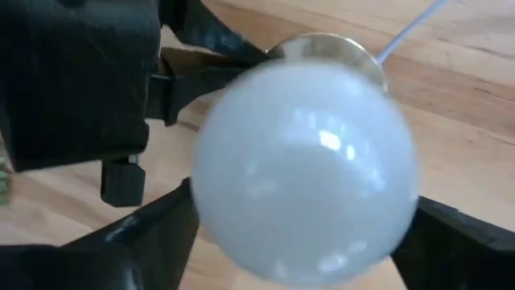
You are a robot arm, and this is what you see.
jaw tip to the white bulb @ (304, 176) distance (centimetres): 3.8
